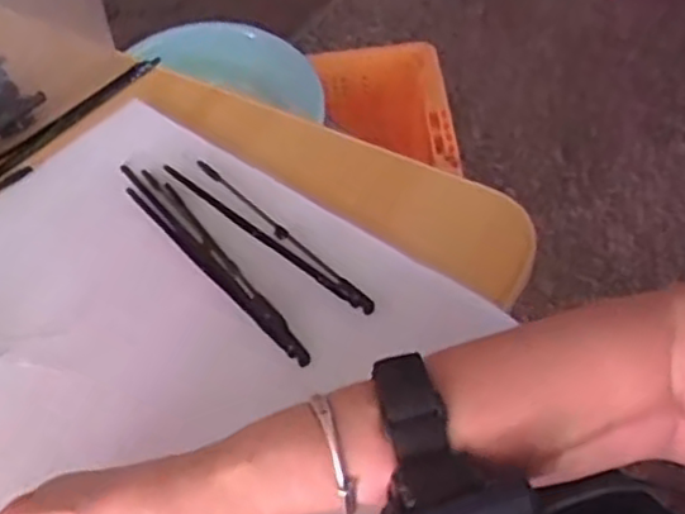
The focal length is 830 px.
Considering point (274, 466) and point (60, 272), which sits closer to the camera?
point (274, 466)

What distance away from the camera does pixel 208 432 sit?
46.4 centimetres

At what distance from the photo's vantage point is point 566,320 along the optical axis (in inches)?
14.81

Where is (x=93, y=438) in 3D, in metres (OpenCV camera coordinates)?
(-0.138, 0.101, 0.471)

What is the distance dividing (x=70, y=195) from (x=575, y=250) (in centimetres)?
105.1

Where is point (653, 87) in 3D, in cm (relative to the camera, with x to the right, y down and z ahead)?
(64.4, -35.0, 167.2)

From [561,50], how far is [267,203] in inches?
54.85

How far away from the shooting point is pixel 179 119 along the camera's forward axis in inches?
24.04

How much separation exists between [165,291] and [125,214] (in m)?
0.073

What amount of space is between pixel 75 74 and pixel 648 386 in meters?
0.495

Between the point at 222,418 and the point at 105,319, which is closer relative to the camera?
the point at 222,418

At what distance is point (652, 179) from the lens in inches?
58.94

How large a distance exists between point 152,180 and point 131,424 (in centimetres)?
17.6

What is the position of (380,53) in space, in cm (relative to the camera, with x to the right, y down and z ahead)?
(6.1, -32.0, 131.3)

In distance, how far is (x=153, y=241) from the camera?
1.777 ft

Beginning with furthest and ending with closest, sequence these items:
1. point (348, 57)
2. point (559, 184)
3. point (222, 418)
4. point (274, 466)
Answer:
point (559, 184)
point (348, 57)
point (222, 418)
point (274, 466)

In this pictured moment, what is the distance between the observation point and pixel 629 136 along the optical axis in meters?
1.593

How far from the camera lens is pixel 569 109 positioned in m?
1.643

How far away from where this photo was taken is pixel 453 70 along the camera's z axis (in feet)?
5.690

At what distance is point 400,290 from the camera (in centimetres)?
49.3

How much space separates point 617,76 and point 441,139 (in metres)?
0.728

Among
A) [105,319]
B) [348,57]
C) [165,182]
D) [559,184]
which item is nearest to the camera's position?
[105,319]
